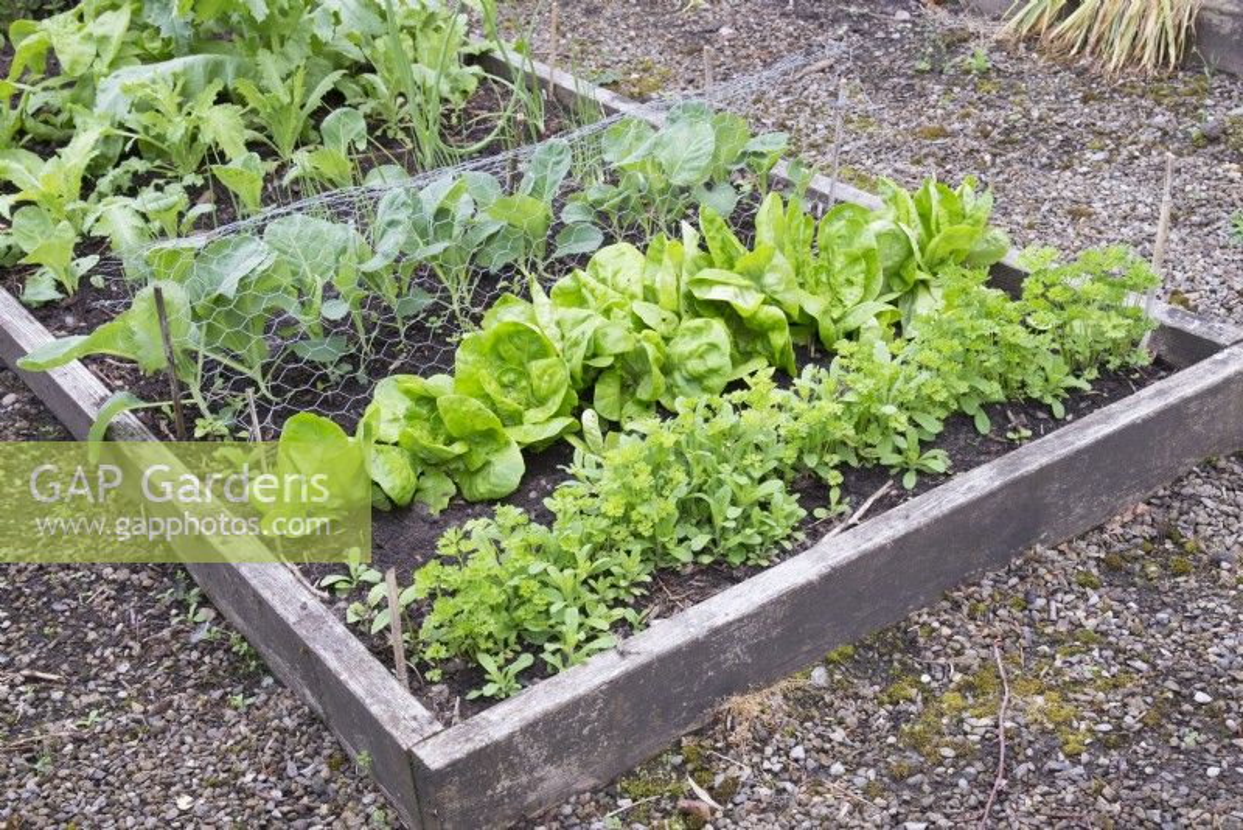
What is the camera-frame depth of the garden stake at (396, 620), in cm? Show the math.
Opposite edges: (390, 567), (402, 686)
Physical size parallel to the image plane: about 20.7 cm
Apparent size = sqrt((402 - 390)^2 + (686 - 567)^2) = 120 px
Focal length: about 1360 px
Depth = focal length * physical size / apparent size = 1360 * 20.7 / 120 = 234.6 cm
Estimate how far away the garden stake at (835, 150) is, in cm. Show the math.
Opposite edges: (844, 78), (830, 206)
Physical size parallel to the image plane: about 35.2 cm
Apparent size = sqrt((844 - 830)^2 + (206 - 78)^2) = 129 px
Depth = focal length * physical size / apparent size = 1360 * 35.2 / 129 = 371.1 cm
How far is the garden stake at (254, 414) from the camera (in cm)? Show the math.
Opposite edges: (249, 387), (258, 441)
Physical size parallel to the image plane: about 11.7 cm
Apparent size = sqrt((258 - 249)^2 + (441 - 387)^2) = 55 px
Depth = focal length * physical size / apparent size = 1360 * 11.7 / 55 = 289.3 cm
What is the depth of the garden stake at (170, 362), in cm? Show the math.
Opposite edges: (157, 284), (182, 441)
Physical size parallel to the image plane: about 34.7 cm
Apparent size = sqrt((182 - 157)^2 + (441 - 284)^2) = 159 px
Depth = focal length * physical size / apparent size = 1360 * 34.7 / 159 = 296.8 cm
